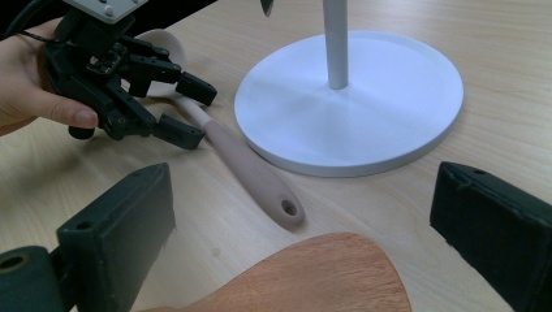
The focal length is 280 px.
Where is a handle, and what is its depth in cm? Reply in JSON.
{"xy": [272, 195], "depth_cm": 19.9}
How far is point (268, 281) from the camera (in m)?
0.166
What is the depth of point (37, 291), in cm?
4.6
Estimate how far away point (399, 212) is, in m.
0.187
